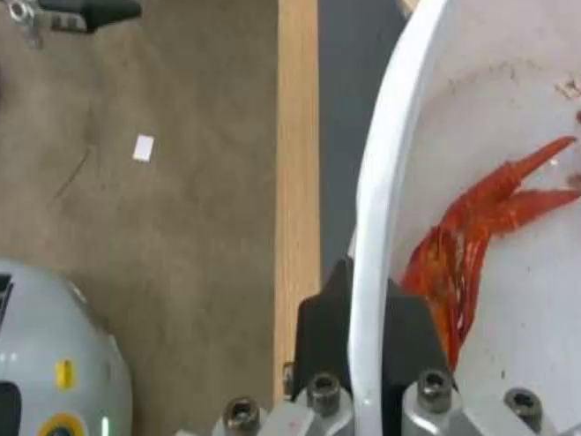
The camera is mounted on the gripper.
the depth at the point at (x=377, y=18)? A rough figure will do. Write numbers in words.
=> forty-five centimetres
the depth at the point at (x=34, y=340)? A rough figure will do. Write numbers in words.
=> eighty-four centimetres
the depth at the point at (x=310, y=184)? A rough figure will do. Write numbers in words.
=> thirty-nine centimetres
